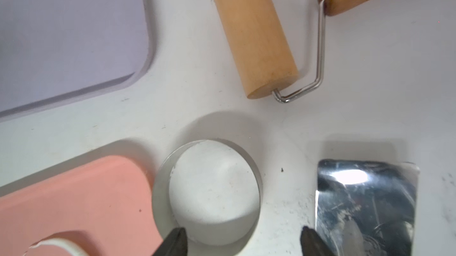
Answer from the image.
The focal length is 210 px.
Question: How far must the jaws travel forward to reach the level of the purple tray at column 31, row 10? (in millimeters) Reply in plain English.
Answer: Measured along the approach axis, the fingertips are short of the purple tray at column 31, row 10 by 177 millimeters.

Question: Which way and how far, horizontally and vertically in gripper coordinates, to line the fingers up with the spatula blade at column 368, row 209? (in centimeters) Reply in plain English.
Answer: Aligning the claw with the spatula blade at column 368, row 209 in the gripper's own frame takes 8.8 centimeters right and 3.1 centimeters down.

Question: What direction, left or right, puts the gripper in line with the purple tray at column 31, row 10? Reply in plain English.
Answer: In the photo, the purple tray at column 31, row 10 is found to the left of the gripper.

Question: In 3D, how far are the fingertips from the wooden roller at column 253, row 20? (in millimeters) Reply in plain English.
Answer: Measured from the fingertips, the wooden roller at column 253, row 20 is 121 millimeters away.

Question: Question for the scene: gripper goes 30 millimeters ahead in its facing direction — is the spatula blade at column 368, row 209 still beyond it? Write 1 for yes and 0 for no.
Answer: 1

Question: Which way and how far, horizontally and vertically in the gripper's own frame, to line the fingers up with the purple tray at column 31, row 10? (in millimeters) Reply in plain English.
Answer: The alignment correction needed for the purple tray at column 31, row 10 in gripper coordinates is 215 millimeters left and 82 millimeters up.

